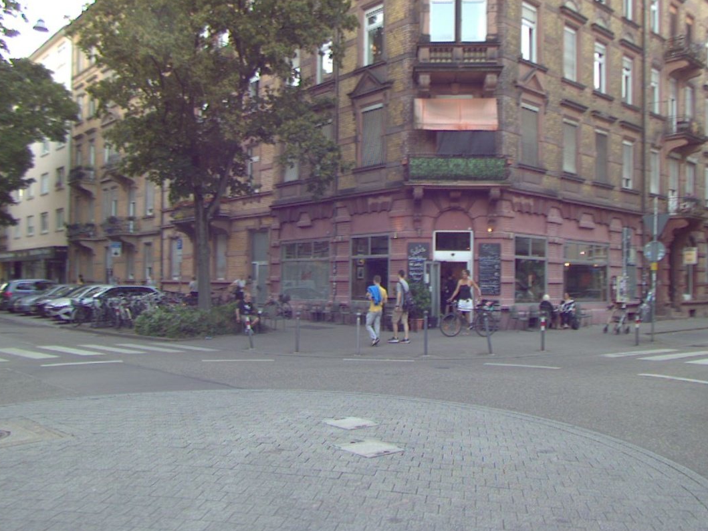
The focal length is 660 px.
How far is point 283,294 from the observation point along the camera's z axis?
25.4 metres

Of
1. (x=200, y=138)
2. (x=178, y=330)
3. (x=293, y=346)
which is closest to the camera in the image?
(x=293, y=346)

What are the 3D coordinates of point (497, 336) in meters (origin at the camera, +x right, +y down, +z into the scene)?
(3.80, 1.82, 17.59)

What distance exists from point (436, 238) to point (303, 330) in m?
5.46

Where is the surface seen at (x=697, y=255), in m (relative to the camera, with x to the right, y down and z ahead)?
(17.27, -0.46, 33.26)

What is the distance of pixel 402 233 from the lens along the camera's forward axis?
21.6 m

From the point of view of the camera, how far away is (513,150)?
22048 millimetres

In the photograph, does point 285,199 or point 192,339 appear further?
point 285,199

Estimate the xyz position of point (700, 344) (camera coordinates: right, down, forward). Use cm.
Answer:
(869, 191, 1659)

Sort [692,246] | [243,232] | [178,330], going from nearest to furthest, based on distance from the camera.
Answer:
[178,330] < [243,232] < [692,246]

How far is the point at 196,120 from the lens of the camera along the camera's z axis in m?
21.7

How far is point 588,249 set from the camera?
84.8ft

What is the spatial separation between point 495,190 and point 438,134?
7.99ft

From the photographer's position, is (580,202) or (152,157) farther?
(580,202)

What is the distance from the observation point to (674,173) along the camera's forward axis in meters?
31.1

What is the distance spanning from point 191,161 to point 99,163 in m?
23.1

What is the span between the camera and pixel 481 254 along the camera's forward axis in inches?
844

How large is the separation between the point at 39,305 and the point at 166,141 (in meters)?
12.9

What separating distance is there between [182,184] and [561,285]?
1345cm

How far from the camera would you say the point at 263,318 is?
23.9 metres

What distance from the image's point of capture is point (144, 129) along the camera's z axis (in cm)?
2181

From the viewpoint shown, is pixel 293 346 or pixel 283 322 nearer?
pixel 293 346

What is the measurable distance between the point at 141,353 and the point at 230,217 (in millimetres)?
16762
